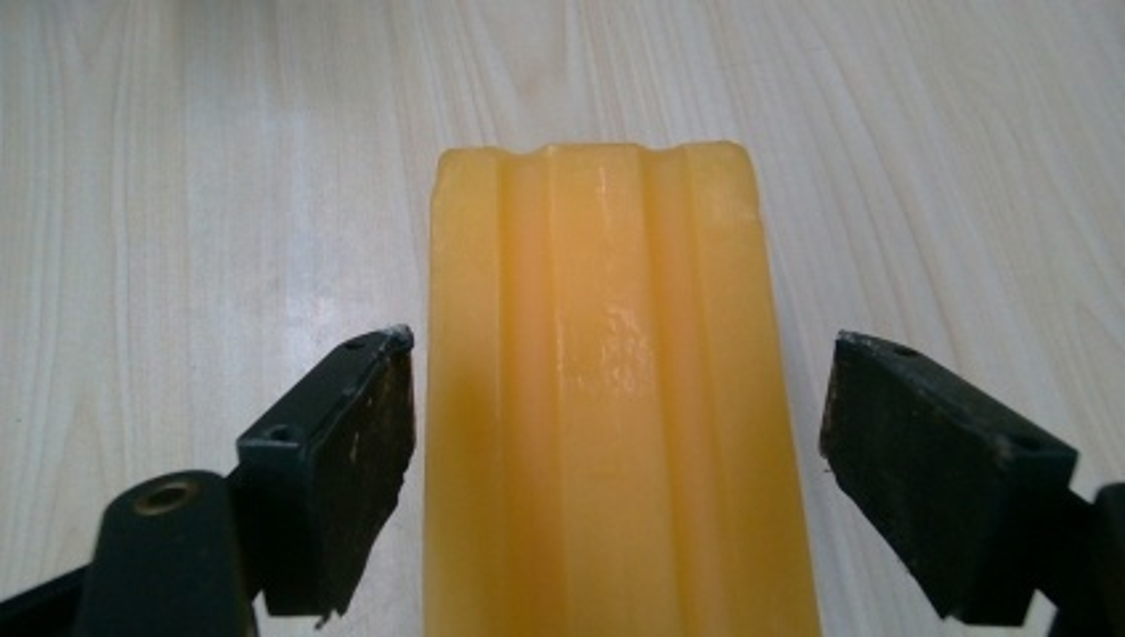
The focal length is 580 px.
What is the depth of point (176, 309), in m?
0.207
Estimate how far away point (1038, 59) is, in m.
0.238
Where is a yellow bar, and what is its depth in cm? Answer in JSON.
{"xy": [614, 516], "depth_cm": 10.7}
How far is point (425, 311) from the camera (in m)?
0.208
